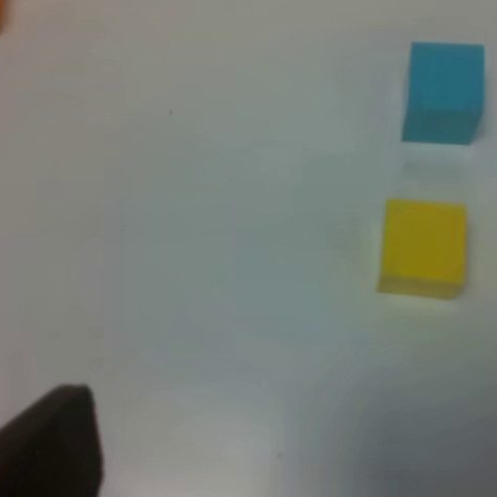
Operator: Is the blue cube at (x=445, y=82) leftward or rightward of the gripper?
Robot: right
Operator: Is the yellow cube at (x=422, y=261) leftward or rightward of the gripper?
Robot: right
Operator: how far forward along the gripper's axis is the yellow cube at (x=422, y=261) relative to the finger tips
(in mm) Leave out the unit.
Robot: 174
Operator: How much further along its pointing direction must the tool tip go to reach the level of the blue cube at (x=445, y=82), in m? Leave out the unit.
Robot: 0.239
